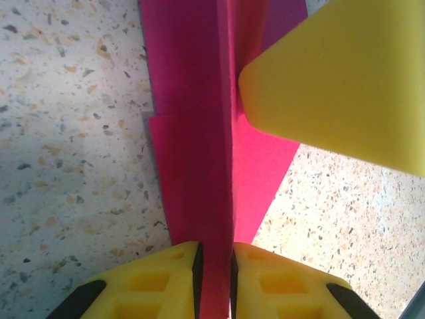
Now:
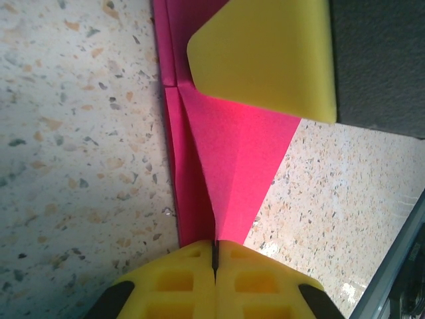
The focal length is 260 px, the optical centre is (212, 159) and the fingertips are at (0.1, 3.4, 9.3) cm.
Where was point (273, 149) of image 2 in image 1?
[275, 165]
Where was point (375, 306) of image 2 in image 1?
out of view
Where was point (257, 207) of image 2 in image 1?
[259, 222]
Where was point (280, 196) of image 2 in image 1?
[283, 211]
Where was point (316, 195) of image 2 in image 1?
[327, 210]
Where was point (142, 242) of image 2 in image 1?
[134, 253]
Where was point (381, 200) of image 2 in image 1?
[415, 216]
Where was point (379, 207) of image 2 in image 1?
[412, 223]
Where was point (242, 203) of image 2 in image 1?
[243, 218]
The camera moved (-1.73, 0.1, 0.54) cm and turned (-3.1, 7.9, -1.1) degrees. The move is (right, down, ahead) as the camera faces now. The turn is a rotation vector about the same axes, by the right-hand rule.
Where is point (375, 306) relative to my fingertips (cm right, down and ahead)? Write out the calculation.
In image 1: out of view, so can't triangulate
Estimated depth ≈ 25.7 cm
Right of the camera ≈ 16.4 cm
Down from the camera ≈ 14.8 cm
Offset = (right, down, depth) - fingertips = (16.4, 14.8, 25.7) - (0.1, 3.4, 9.3) = (16.3, 11.4, 16.4) cm
Between the fingers? no
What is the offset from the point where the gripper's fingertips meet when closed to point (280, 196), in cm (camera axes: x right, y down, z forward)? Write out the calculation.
In image 1: (283, 211)
Lens distortion: small
With the camera's turn undone = (283, 211) rotated by (3.1, -7.9, 1.1) degrees = (244, 196)
Shift in x = 244 - 280 = -36 px
Pixels from centre = 244 - 212 = 32 px
Depth = (focal length × move right - pixels from centre × move ahead) / shift = (260 × (-1.73) - 32 × 0.54) / (-36) = (-449.8 - 17.28) / (-36) = -467.08 / (-36) = 13.0 cm
Right of the camera = (x - centre x) × depth / focal length = (280 - 212) × 13.0 / 260 = 3.4 cm
Down from the camera = (y - centre y) × depth / focal length = (196 - 159) × 13.0 / 260 = 1.9 cm
Offset = (right, down, depth) - fingertips = (3.4, 1.9, 13.0) - (0.1, 3.4, 9.3) = (3.3, -1.5, 3.7) cm
Between the fingers? no
